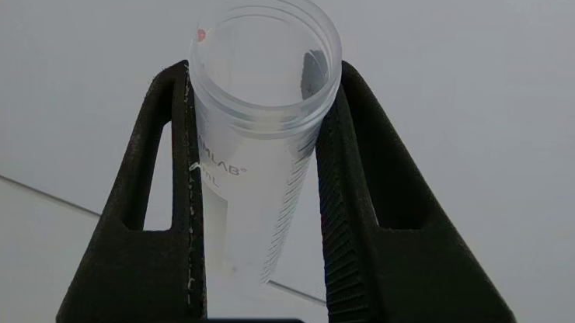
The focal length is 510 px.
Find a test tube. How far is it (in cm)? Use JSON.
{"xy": [252, 143], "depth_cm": 8.3}
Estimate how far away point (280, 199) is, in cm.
9.9
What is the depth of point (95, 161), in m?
0.39
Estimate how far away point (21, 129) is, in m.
0.38
